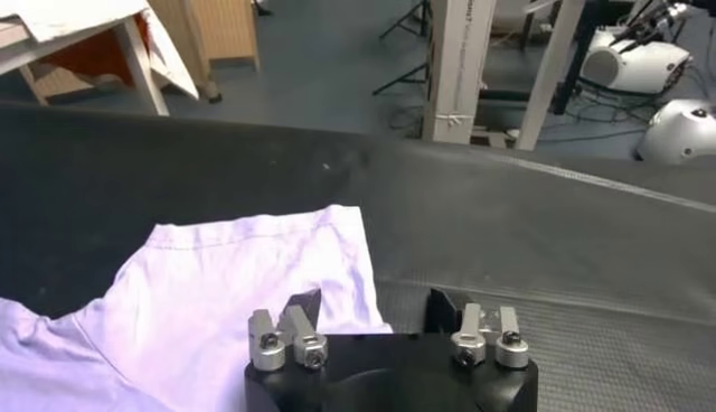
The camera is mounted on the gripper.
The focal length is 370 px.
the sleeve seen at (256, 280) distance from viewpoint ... 23.9 centimetres
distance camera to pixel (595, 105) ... 204.2 centimetres
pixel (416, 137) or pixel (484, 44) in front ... pixel (484, 44)
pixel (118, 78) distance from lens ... 105.1 centimetres
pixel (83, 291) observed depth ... 23.5 centimetres
